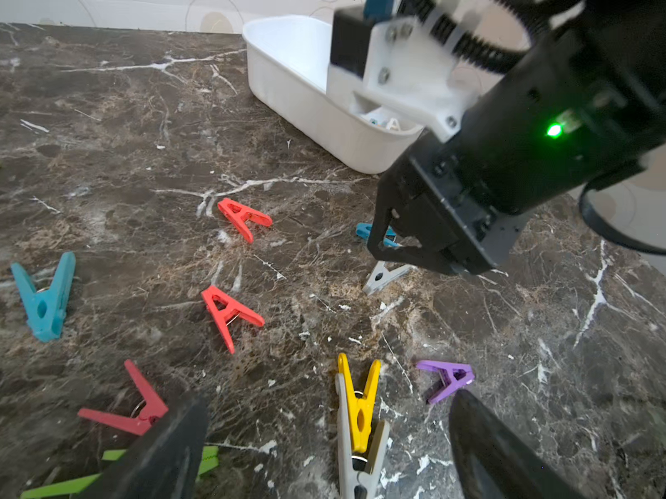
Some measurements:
Report the horizontal and vertical correction that brings the gripper in line with the yellow clothespin located at (x=357, y=410). (in mm)

21 millimeters to the right and 84 millimeters down.

how far do I still have to push forward to be even with the purple pin located at (x=448, y=377)
(in mm)

89 millimeters.

Would the hand remain short of the yellow clothespin located at (x=357, y=410) following a 30 millimeters forward move along its axis? Answer yes or no.

Yes.

